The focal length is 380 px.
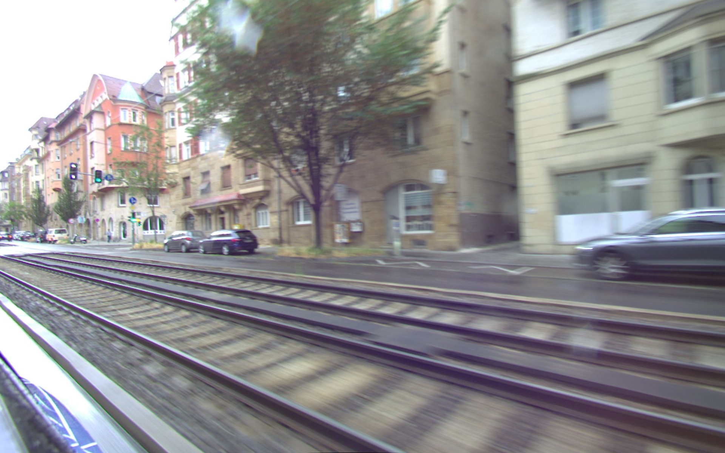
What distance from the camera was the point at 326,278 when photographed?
37.2ft

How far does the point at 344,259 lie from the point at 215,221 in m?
19.0

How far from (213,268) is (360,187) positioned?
8.76 meters

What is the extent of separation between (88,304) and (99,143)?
166 ft

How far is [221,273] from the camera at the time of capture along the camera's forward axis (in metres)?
13.4

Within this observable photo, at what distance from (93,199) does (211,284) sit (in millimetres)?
53907

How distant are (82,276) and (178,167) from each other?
23.5 m

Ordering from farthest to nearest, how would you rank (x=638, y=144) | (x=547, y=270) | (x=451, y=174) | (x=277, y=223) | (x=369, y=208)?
(x=277, y=223)
(x=369, y=208)
(x=451, y=174)
(x=638, y=144)
(x=547, y=270)

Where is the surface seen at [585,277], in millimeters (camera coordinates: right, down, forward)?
(6022, 1341, 9947)

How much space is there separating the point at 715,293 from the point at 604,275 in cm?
203

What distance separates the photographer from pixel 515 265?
1253cm

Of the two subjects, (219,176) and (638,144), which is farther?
(219,176)

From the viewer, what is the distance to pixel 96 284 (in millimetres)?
11334

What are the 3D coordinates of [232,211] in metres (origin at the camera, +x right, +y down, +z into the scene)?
(-9.79, -1.01, 29.61)

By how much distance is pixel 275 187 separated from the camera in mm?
25511

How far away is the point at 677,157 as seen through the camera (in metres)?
11.9

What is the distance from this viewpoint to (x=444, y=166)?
17.2m

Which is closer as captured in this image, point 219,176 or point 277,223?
point 277,223

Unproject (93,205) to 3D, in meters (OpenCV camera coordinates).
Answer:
(-37.65, -2.67, 53.93)

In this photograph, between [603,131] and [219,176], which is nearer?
[603,131]

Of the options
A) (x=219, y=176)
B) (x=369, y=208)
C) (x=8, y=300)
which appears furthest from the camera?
(x=219, y=176)

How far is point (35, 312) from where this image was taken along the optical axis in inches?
295

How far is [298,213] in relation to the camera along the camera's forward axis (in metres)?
25.1
